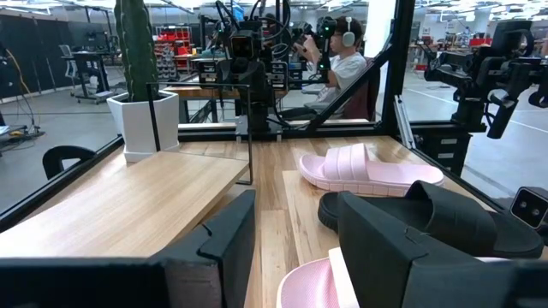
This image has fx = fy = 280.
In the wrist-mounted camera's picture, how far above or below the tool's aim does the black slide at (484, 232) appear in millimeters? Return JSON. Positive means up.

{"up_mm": -131}

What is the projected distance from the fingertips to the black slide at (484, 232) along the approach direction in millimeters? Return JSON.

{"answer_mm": 166}

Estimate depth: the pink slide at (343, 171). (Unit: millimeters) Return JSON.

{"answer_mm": 475}

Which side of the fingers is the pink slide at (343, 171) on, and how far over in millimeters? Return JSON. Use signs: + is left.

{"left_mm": -105}

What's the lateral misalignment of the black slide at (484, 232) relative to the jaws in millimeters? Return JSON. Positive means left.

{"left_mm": -224}

